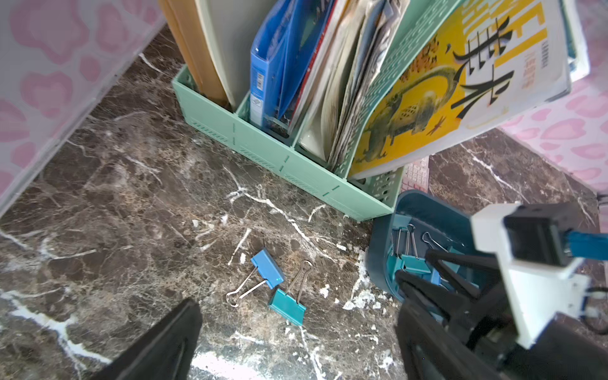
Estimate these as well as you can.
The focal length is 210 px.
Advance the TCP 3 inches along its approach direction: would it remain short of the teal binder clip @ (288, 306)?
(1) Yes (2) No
1
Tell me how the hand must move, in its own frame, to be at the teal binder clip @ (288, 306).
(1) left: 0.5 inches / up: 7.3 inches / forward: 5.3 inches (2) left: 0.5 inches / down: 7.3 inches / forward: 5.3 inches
2
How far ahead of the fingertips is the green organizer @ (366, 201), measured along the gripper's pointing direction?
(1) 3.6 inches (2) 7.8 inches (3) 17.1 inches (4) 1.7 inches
2
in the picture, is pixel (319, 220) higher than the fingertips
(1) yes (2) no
1
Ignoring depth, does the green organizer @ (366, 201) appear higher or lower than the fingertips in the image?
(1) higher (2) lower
1
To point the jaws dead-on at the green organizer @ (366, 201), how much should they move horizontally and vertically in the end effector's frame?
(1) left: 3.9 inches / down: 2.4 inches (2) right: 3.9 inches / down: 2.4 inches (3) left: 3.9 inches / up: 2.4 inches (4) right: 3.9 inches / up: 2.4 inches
2
